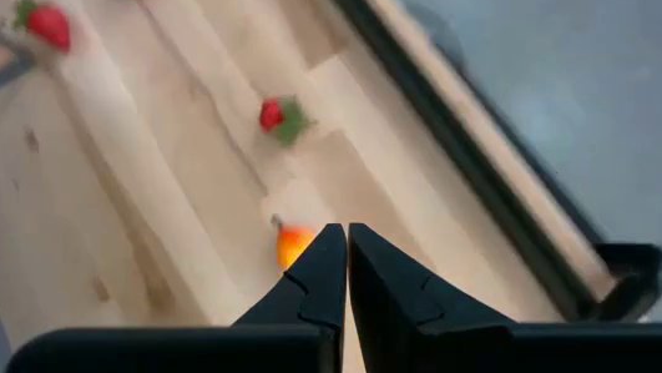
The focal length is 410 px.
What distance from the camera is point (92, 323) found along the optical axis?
303 millimetres

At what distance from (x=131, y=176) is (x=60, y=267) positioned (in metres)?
0.090

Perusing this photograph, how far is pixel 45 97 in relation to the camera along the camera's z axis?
0.337m

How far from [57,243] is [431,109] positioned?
31.1cm

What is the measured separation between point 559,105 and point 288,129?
113.5cm

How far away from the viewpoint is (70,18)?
1.145 feet

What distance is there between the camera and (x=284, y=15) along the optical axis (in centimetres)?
33.5

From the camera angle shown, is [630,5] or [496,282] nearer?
[496,282]

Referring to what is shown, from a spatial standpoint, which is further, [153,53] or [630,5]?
[630,5]

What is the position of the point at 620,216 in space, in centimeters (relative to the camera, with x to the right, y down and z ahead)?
(78.3, 8.1, 112.2)

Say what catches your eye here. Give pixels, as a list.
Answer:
- small orange fruit [293,243]

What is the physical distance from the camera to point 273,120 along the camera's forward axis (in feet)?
0.957

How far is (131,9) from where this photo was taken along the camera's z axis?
34.7 centimetres

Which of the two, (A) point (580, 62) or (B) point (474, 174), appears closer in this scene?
(B) point (474, 174)

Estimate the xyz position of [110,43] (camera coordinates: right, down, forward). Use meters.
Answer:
(-0.193, -0.125, 0.342)

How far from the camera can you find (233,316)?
298 millimetres

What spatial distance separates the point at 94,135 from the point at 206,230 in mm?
128

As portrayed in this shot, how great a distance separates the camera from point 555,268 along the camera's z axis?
0.276 meters
